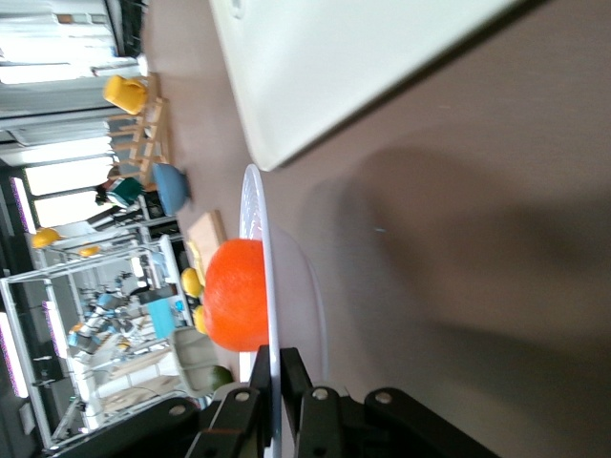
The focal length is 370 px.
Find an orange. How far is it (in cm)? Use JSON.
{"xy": [234, 293], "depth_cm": 20.6}
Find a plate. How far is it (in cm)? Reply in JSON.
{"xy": [296, 314], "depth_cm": 17.3}
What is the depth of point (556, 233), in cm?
14.7
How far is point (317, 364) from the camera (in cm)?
17.5
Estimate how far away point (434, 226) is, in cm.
20.6
